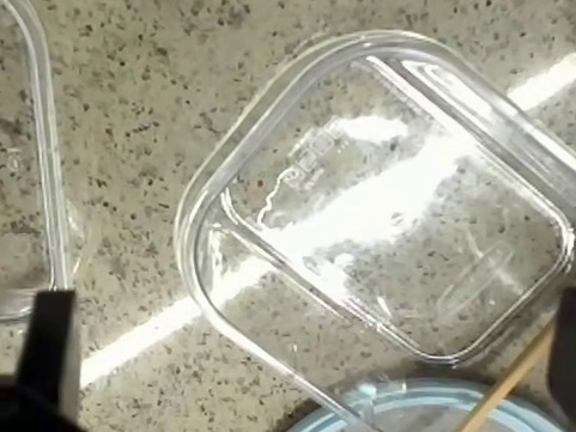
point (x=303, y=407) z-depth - 43.8 cm
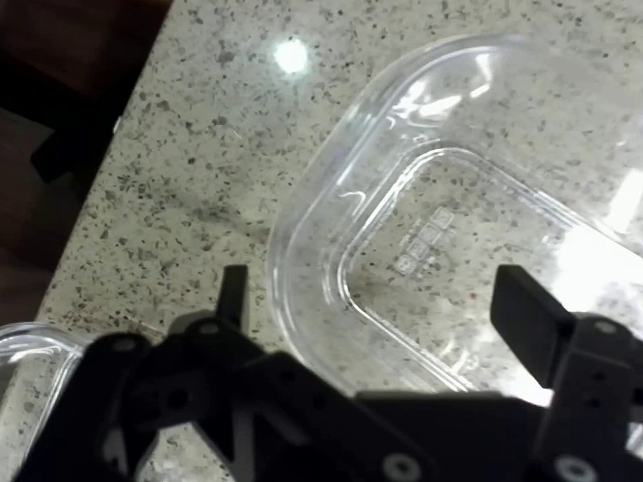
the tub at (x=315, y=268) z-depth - 24.4 cm
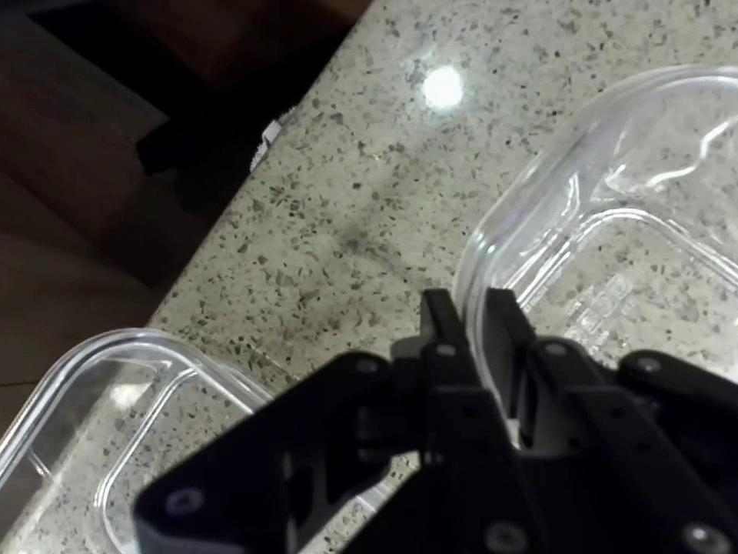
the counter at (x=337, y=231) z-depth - 26.1 cm
